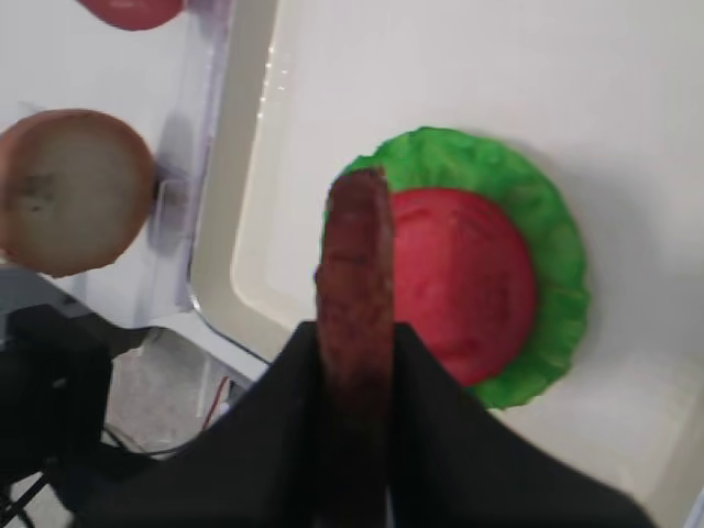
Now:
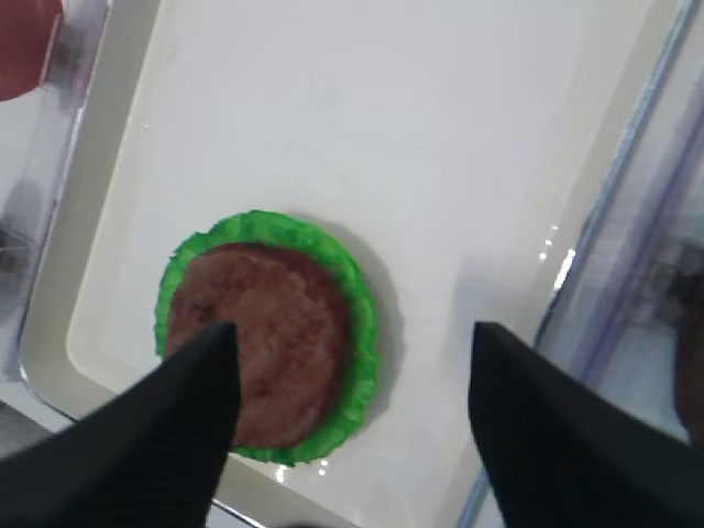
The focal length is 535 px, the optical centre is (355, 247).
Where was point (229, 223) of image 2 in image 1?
[395, 144]
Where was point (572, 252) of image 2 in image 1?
out of view
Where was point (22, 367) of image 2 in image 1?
[194, 299]
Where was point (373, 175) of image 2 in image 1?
[570, 72]
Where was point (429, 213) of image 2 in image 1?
[648, 116]
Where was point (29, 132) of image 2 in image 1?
[176, 62]
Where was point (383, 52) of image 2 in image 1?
out of view
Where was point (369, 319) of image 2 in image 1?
[571, 249]
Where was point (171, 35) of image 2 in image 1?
out of view
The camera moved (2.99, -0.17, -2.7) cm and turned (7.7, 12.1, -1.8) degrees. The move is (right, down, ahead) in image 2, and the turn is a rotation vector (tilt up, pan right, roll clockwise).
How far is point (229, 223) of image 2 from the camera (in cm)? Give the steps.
Same point in image 1: (395, 144)
Lens distortion: small
Without the rotation = (395, 144) rotated by (-7.7, -12.1, 1.8) degrees = (284, 216)
Disparity in x = 284 - 229 = 55 px
Pixels from centre = 284 - 355 = -71 px
Depth = (focal length × move right - pixels from centre × move ahead) / disparity = (535 × 2.99 - (-71) × (-2.7)) / 55 = (1599.65 - 191.7) / 55 = 1407.95 / 55 = 25.6 cm
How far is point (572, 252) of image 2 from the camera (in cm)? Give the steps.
Same point in image 1: out of view, so can't triangulate
Depth ≈ 22.6 cm
